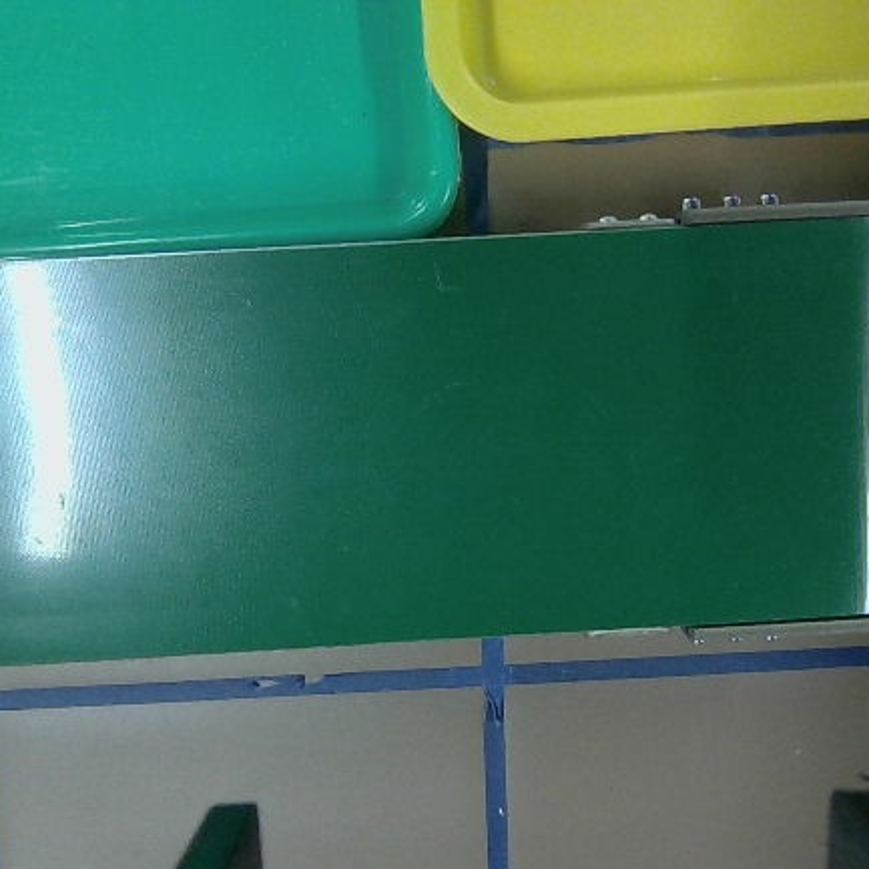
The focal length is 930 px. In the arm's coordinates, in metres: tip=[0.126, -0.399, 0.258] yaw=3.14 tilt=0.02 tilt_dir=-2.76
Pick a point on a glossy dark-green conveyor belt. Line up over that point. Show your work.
Glossy dark-green conveyor belt: at (583, 430)
Going straight down, the gripper lands at: (494, 581)
Offset right in the image ≈ 0.034 m
Offset up in the image ≈ 0.057 m
Image right, in the arm's axes = (cos(yaw), sin(yaw)) = (cos(3.14), sin(3.14)) = (-1.000, 0.002)
Image up, in the arm's axes = (-sin(yaw), cos(yaw)) = (-0.002, -1.000)
Move = offset right × image right + offset up × image up = 0.034 × (-1.000, 0.002) + 0.057 × (-0.002, -1.000) = (-0.034, -0.057) m
New position = tip + move = (0.126, -0.399) + (-0.034, -0.057) = (0.092, -0.456) m
Distance to move = √((-0.034)² + (-0.057)²) = 0.066 m
Lined up before moving (within 0.02 m)? 0.066 ≥ 0.02, so no
